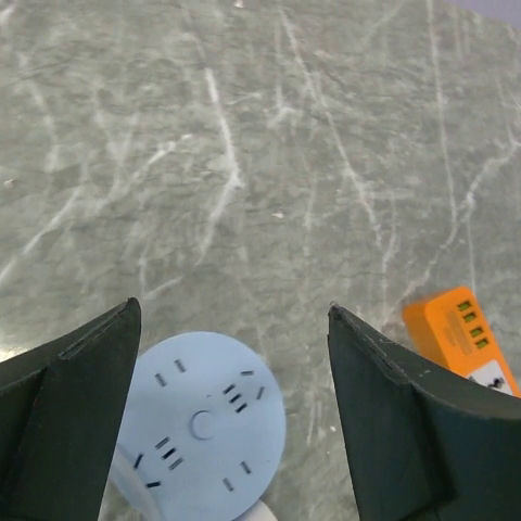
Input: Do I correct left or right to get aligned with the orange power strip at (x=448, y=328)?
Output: Right, judging by the image.
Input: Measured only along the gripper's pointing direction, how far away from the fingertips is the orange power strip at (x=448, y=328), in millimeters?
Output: Roughly 87 millimeters.
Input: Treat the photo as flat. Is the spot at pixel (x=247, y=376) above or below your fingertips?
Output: The spot at pixel (x=247, y=376) appears below the fingertips in the photo.
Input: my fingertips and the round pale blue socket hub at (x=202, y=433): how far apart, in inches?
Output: That's about 4 inches.
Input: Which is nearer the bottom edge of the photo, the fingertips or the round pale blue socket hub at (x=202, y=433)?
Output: The round pale blue socket hub at (x=202, y=433) is closer to the bottom edge than the fingertips.
